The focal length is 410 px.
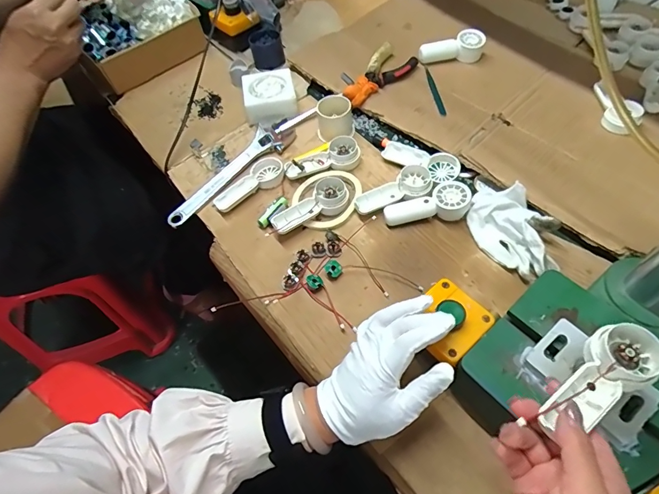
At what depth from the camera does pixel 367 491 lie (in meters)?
0.827

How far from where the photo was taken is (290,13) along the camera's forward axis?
843 millimetres

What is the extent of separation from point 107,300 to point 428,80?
0.823 m

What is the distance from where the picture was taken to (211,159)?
2.081ft

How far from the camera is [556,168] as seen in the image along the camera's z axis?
1.854ft

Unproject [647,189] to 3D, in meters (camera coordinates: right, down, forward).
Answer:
(0.408, -0.074, 0.528)

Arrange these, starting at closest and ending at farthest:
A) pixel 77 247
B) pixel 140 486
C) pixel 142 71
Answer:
pixel 140 486
pixel 142 71
pixel 77 247

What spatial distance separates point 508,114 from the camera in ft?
2.092

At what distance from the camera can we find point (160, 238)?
33.55 inches

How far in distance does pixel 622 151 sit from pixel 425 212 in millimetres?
301

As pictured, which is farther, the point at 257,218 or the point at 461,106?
the point at 461,106

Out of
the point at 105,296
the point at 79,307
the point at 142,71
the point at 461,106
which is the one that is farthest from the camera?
the point at 79,307

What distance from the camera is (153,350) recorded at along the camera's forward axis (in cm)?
114.7

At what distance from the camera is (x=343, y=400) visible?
379mm

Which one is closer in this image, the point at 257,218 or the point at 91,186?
the point at 257,218

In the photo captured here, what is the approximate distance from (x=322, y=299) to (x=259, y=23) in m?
0.555

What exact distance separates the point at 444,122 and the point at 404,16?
1.029ft

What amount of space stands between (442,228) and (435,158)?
0.117 meters

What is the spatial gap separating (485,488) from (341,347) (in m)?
0.189

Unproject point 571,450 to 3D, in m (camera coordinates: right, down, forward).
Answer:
(0.155, 0.131, 0.264)

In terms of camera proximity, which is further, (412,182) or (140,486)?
(412,182)

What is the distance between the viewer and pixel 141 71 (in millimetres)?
718

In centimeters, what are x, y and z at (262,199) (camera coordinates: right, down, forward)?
(-9.4, -6.8, 58.1)
